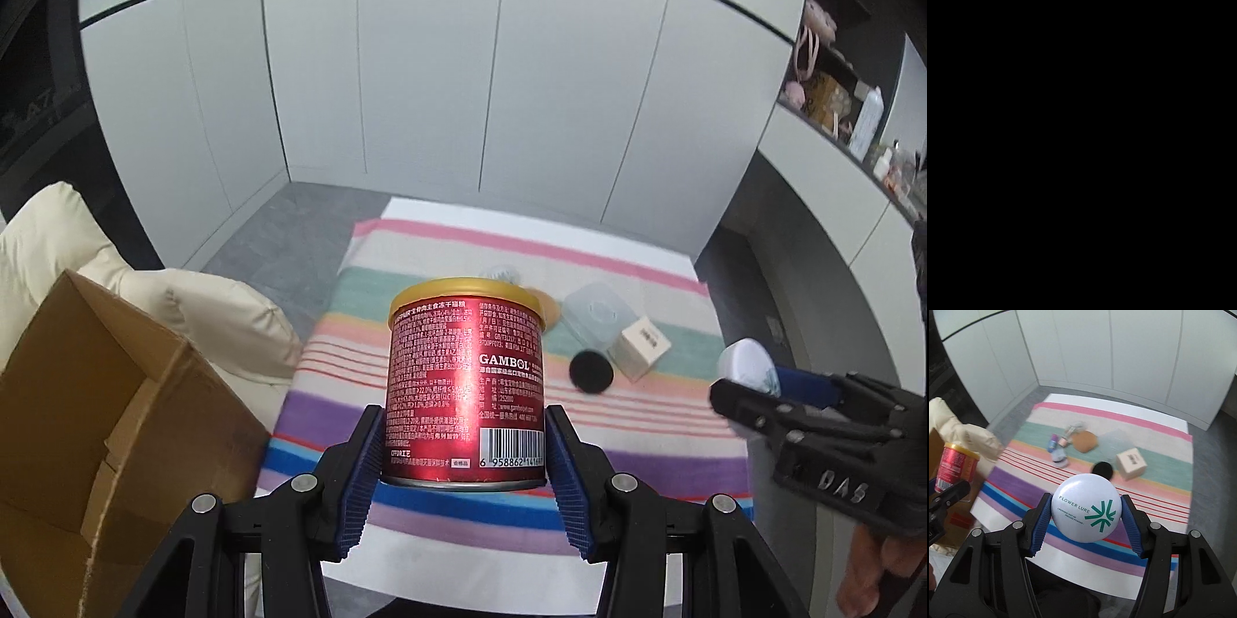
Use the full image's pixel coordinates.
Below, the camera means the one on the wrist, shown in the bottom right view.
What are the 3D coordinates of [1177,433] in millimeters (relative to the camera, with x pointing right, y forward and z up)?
(292, 373, 92)

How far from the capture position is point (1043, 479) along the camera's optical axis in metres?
0.355

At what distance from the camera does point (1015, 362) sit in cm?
104.0

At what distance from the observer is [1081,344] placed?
2.785 ft

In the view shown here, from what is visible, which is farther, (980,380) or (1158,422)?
(980,380)

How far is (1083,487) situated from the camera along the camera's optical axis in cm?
11.0

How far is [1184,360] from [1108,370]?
0.597 metres

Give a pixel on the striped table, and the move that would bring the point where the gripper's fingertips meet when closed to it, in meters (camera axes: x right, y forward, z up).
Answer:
[1155,429], offset (0.216, 0.260, 0.136)

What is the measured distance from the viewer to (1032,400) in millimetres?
1342

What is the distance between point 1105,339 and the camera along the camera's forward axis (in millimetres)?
741

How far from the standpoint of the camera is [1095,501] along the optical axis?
106mm

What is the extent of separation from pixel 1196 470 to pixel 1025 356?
1797 millimetres

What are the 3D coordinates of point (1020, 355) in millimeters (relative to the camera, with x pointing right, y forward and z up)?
(-624, 1047, 1064)

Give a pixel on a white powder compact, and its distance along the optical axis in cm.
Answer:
(1085, 507), 10.5 cm

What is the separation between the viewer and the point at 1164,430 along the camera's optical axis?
0.384m

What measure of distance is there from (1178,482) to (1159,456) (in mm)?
85

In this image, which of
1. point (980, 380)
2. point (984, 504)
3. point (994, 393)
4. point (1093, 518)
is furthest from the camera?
point (994, 393)

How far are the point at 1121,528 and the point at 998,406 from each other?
1.416 meters

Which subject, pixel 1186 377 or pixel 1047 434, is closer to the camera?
pixel 1047 434
